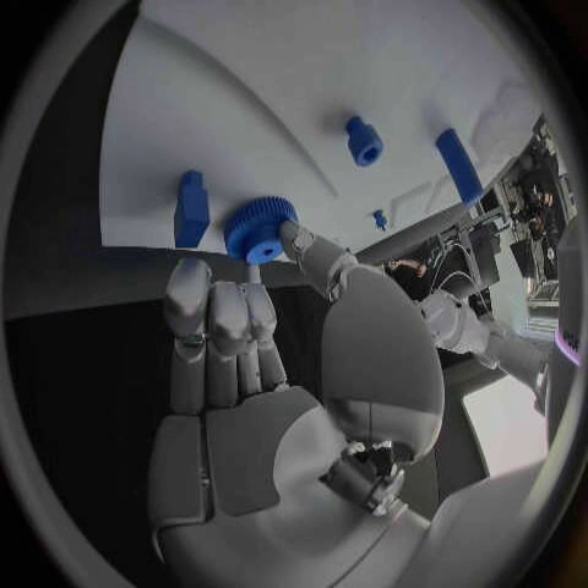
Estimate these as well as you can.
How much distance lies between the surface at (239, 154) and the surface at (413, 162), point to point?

13.0 centimeters.

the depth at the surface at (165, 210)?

7.8 centimeters.

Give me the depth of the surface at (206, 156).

6.2 centimeters.

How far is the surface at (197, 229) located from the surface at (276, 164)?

5.1 centimeters.

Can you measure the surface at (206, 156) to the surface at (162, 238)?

6.7 centimeters.

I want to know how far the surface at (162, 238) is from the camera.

9.7 centimeters.

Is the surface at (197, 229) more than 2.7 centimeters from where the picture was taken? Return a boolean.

True

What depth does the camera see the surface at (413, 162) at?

9.5 centimeters.

